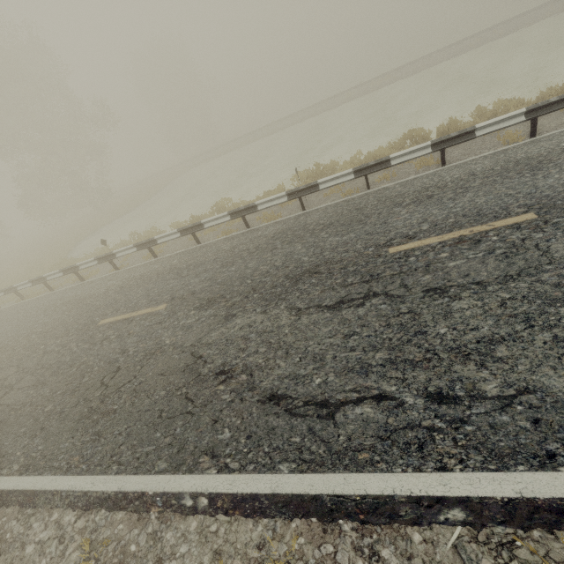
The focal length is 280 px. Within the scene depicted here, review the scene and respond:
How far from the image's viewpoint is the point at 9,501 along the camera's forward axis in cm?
413

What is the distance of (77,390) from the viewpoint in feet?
17.8

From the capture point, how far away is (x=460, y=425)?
2682 millimetres

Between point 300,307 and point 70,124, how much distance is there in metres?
33.0

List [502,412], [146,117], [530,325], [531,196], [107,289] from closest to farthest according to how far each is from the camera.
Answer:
[502,412], [530,325], [531,196], [107,289], [146,117]

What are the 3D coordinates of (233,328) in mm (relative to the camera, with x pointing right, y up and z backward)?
(-869, -837, -5102)

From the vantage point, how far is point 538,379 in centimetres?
272

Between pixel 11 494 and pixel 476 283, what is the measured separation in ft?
24.1

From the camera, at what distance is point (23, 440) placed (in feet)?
16.2

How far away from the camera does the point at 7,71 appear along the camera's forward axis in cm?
2250

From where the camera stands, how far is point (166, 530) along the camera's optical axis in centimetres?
305

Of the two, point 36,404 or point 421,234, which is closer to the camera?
point 421,234

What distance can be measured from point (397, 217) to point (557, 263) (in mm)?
2901

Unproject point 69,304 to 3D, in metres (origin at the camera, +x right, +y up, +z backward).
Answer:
(-7.41, -0.78, -9.81)

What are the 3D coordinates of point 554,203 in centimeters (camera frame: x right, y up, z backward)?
(438, 127, -452)

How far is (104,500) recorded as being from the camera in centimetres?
355

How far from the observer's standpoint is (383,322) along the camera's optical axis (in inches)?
155

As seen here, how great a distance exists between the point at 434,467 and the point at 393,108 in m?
24.7

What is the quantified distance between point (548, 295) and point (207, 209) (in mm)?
16598

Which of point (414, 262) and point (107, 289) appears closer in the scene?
point (414, 262)

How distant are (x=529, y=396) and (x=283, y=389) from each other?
256 cm

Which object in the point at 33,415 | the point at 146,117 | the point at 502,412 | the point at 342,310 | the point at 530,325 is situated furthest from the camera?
the point at 146,117

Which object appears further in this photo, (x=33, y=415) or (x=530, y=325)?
(x=33, y=415)
